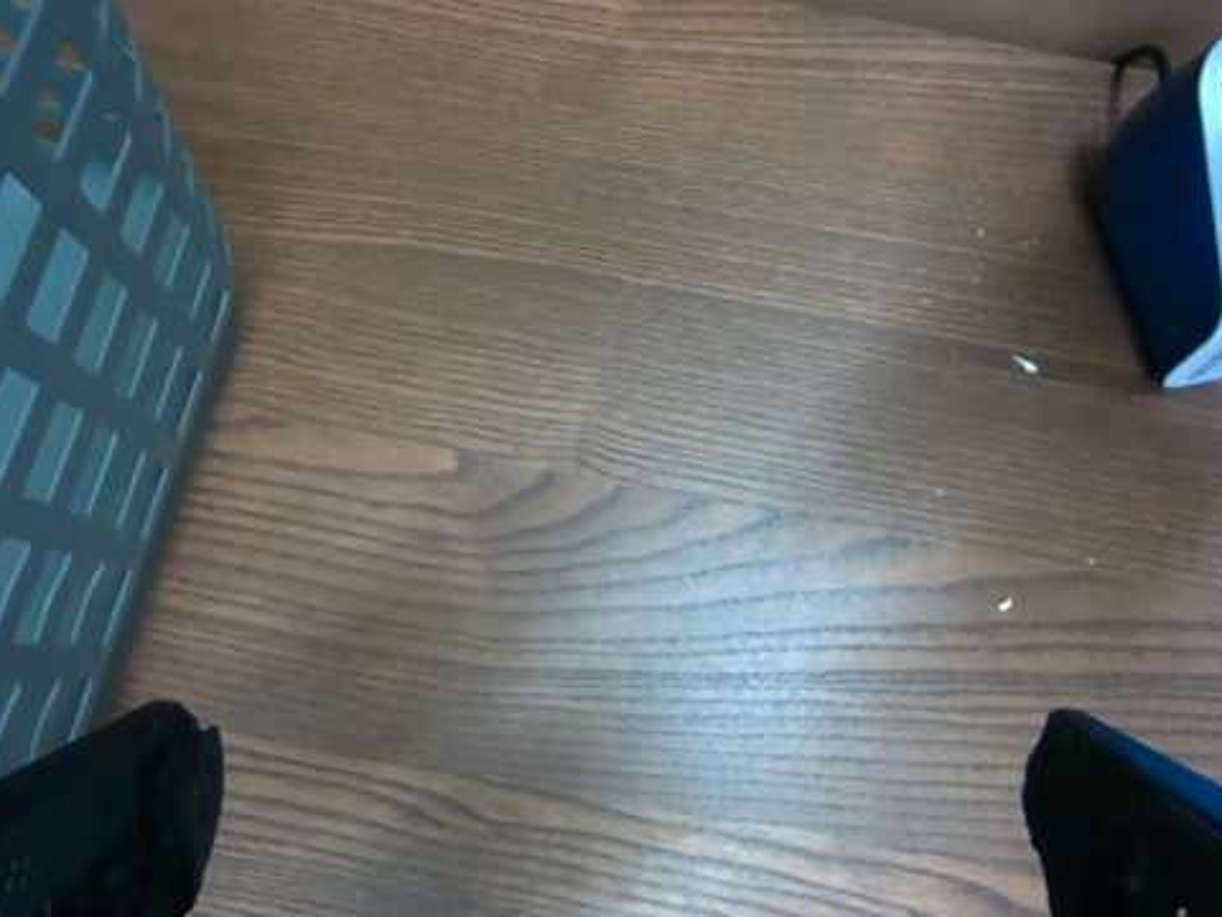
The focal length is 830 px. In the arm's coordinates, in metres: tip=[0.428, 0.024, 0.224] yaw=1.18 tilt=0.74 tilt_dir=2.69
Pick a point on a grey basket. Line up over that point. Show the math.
Grey basket: at (8, 253)
Where the gripper would land: (566, 718)
Error right in the image: about -0.127 m
Error up in the image: about 0.098 m
Image right, in the arm's axes = (cos(yaw), sin(yaw)) = (cos(1.18), sin(1.18)) = (0.381, 0.925)
Image up, in the arm's axes = (-sin(yaw), cos(yaw)) = (-0.925, 0.381)
Move = error right * image right + error up * image up = -0.127 * (0.381, 0.925) + 0.098 * (-0.925, 0.381) = (-0.139, -0.080) m
Target = tip + move = (0.428, 0.024) + (-0.139, -0.080) = (0.289, -0.056) m
Distance to move = sqrt((-0.139)^2 + (-0.080)^2) = 0.160 m
Lined up before moving (within 0.02 m)? 0.160 >= 0.02, so no
